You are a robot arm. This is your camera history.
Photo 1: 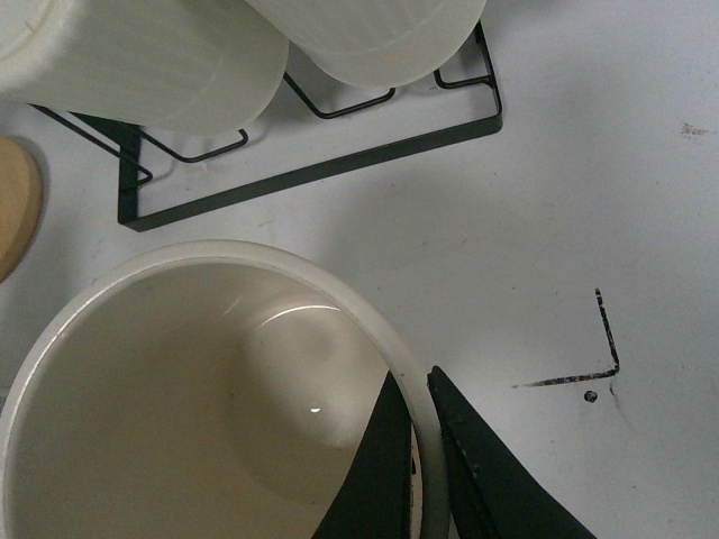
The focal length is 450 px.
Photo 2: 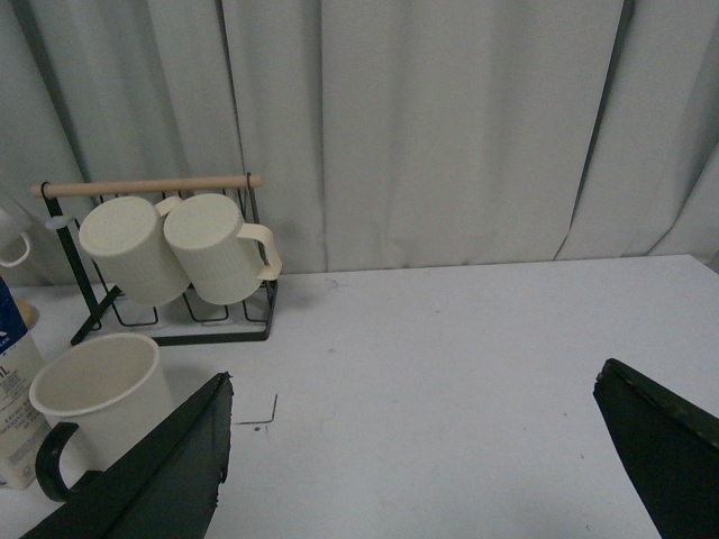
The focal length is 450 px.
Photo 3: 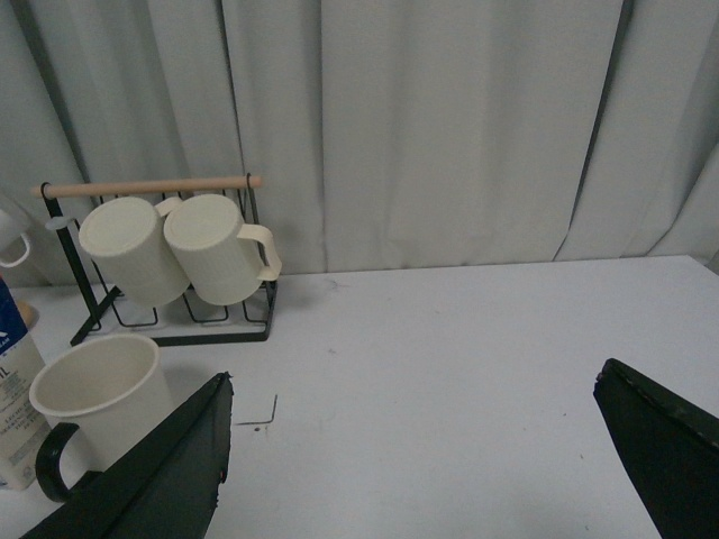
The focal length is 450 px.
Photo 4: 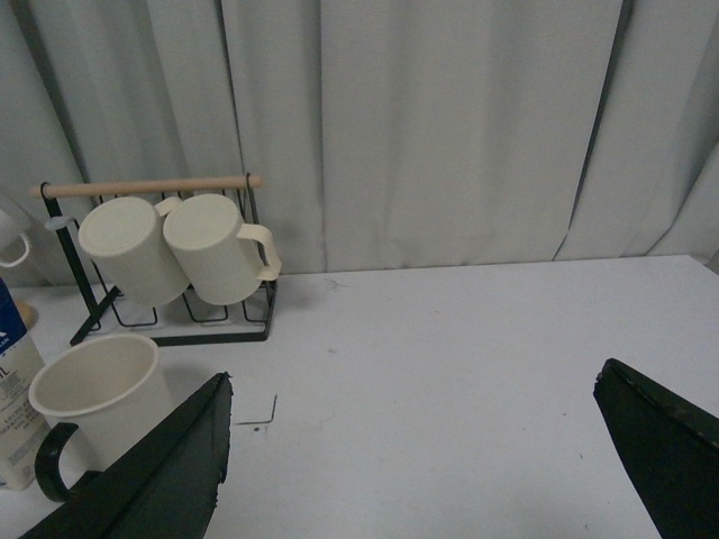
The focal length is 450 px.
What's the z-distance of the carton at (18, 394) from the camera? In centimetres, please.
34.3

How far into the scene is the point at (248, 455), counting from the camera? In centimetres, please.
38.7

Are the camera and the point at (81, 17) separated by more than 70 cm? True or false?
False.

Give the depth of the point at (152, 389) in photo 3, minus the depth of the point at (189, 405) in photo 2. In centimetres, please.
27.1

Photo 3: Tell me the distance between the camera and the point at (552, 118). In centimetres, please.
52.4

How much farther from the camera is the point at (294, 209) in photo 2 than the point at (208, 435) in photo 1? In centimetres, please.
43.4

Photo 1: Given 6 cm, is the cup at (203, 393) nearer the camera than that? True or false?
False.

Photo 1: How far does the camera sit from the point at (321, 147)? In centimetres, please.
24.5

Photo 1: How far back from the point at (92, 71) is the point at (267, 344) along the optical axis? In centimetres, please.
3.4

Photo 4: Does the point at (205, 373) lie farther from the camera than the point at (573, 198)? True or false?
False.

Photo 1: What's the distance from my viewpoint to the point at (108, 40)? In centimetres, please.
11.3

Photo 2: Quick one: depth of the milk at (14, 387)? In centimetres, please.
33.9

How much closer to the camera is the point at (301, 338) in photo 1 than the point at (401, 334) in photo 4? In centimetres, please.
37.6

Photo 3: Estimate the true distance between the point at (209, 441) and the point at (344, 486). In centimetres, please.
30.7

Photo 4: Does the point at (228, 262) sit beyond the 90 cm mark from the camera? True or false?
False.

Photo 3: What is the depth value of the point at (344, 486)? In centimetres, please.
35.9

